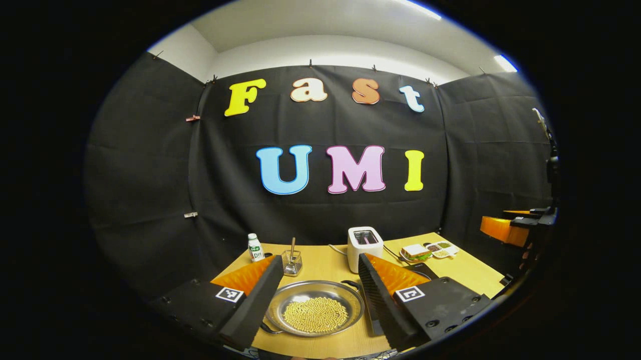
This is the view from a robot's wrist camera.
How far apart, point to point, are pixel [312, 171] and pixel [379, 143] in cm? Straight line: 45.7 cm.
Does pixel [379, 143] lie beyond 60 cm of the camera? Yes
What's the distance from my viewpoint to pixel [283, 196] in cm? Around 93.1 cm.
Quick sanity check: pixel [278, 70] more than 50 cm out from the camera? Yes
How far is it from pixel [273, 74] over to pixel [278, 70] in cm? Close to 5.1 cm.
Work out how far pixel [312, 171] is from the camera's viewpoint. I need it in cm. I'd say 93.2 cm.
